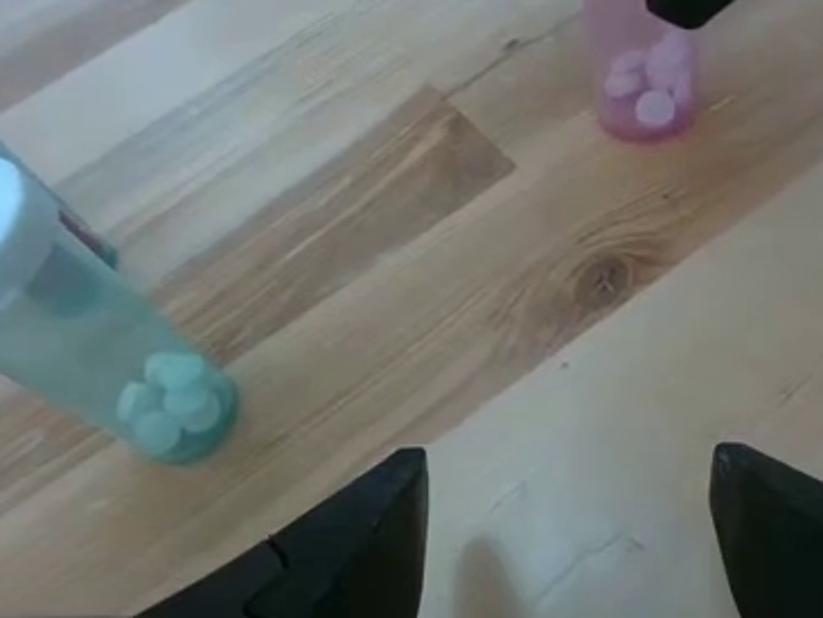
(1) wrist camera vertical offset from the gripper axis to the pink bottle seen at (641, 48)
Solution: up: 6.3 centimetres
(2) How far apart sideways are the gripper tips and the pink bottle seen at (641, 48), and in what direction?
Solution: right: 1.8 centimetres
(3) Suppose you drive the end effector forward by 9.8 centimetres. Would you still come up short of the pink bottle seen at (641, 48)?
Solution: nope
